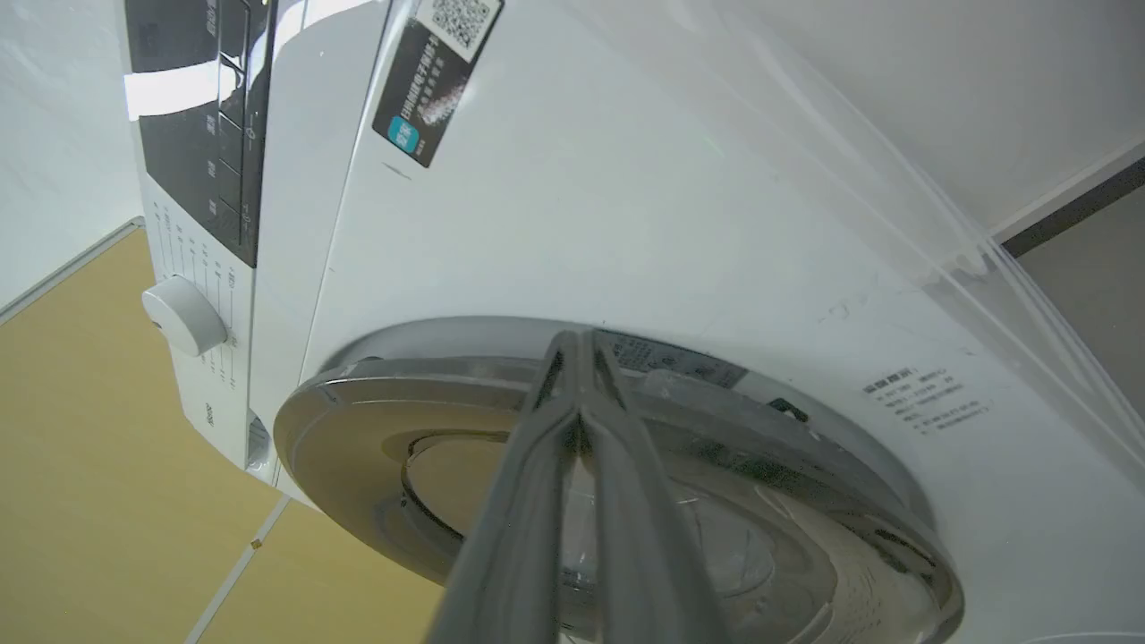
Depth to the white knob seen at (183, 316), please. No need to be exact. 13 inches.
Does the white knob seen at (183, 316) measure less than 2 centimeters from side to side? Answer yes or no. No.
